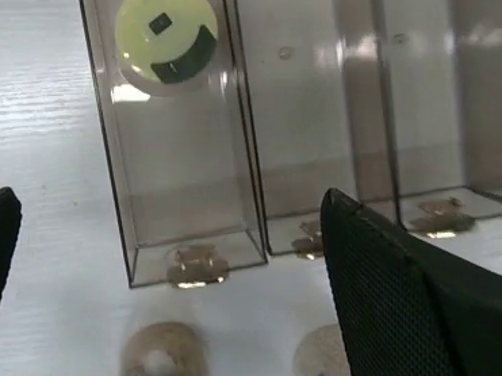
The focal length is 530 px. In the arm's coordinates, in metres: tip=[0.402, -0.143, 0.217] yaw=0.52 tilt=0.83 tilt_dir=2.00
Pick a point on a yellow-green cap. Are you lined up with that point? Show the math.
Yellow-green cap: pixel (164, 31)
Spot straight below the gripper: (149, 144)
Offset right in the image ≈ 0.003 m
Offset up in the image ≈ 0.058 m
Image right, in the arm's axes = (cos(yaw), sin(yaw)) = (cos(0.52), sin(0.52)) = (0.868, 0.497)
Image up, in the arm's axes = (-sin(yaw), cos(yaw)) = (-0.497, 0.868)
Move = offset right × image right + offset up × image up = 0.003 × (0.868, 0.497) + 0.058 × (-0.497, 0.868) = (-0.026, 0.052) m
Target = tip + move = (0.402, -0.143) + (-0.026, 0.052) = (0.376, -0.091) m
Length of the move = √((-0.026)² + 0.052²) = 0.058 m
Lined up (within 0.02 m)? 0.058 ≥ 0.02, so no
